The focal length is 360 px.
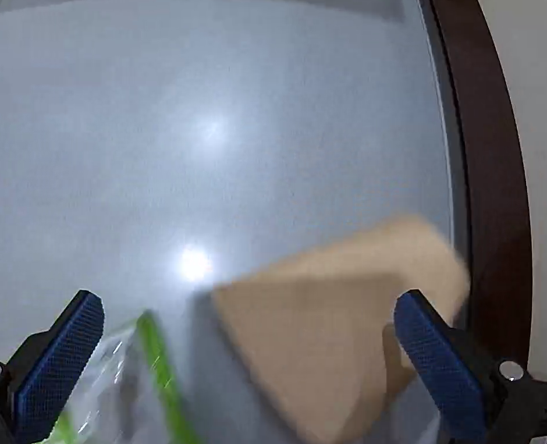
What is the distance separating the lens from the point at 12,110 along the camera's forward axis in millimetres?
173

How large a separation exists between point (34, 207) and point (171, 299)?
93 millimetres

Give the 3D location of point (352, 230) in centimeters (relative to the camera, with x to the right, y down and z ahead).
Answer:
(4.0, 0.4, 18.0)

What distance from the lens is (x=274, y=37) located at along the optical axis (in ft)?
0.659

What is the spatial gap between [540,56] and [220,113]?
0.165 metres

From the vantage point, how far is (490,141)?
174 millimetres

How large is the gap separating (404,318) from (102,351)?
0.449 feet

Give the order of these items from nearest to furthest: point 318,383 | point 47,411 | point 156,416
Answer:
point 47,411, point 318,383, point 156,416

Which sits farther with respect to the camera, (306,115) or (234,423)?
(306,115)

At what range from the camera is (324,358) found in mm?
128

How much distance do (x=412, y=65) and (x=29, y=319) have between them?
274 millimetres

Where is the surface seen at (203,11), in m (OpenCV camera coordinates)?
(-0.044, -0.136, 0.200)

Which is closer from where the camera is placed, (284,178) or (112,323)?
(112,323)

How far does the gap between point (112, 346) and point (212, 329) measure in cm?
5.1

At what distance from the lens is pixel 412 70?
206 mm

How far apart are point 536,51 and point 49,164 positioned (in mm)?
253

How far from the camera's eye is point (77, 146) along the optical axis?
17.3 centimetres

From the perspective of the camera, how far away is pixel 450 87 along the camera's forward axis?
20.8 centimetres

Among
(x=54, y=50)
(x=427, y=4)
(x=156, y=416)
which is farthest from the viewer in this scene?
(x=427, y=4)

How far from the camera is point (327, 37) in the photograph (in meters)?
0.205

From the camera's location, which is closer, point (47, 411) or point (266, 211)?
point (47, 411)

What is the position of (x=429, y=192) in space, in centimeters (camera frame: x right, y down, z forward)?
(8.8, -1.5, 18.9)

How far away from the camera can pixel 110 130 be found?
177mm
